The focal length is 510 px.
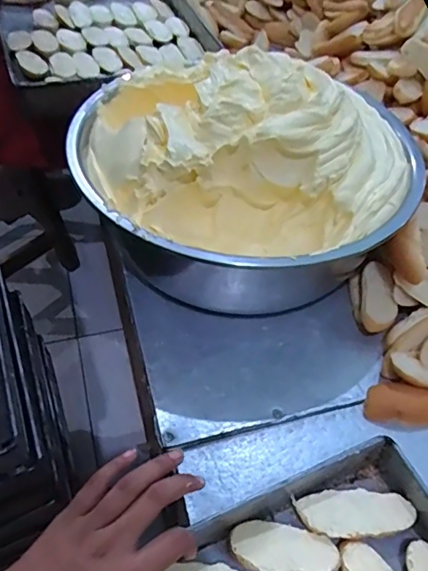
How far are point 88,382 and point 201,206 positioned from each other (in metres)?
0.803

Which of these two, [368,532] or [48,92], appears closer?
[368,532]

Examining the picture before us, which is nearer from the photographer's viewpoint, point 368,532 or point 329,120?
point 368,532

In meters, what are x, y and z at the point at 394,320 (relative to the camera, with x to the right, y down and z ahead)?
(0.200, 0.039, 0.559)

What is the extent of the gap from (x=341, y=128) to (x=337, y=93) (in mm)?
46

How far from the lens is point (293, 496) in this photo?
435 mm

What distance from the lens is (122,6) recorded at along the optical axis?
108.9cm

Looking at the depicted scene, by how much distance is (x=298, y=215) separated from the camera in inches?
20.87

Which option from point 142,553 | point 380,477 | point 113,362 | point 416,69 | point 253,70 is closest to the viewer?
point 142,553

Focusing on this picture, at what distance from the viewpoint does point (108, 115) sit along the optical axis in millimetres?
618

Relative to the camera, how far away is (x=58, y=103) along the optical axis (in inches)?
32.41

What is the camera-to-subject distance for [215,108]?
49.1 centimetres

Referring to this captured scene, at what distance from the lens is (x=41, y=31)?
974 mm

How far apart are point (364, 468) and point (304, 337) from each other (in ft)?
0.517

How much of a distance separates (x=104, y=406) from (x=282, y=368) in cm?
73.7

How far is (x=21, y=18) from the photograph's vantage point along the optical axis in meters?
1.054

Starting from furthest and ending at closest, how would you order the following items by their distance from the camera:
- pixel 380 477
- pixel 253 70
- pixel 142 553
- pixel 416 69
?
pixel 416 69 → pixel 253 70 → pixel 380 477 → pixel 142 553

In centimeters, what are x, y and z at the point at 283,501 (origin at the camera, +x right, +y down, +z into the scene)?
(6.0, 18.8, 43.5)

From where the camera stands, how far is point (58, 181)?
4.428ft

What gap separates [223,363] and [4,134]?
63.7 cm

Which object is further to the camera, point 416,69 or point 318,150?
point 416,69

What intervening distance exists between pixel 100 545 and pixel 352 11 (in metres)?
0.961

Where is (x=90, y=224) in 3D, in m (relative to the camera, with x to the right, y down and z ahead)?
(-0.355, -0.175, 1.489)
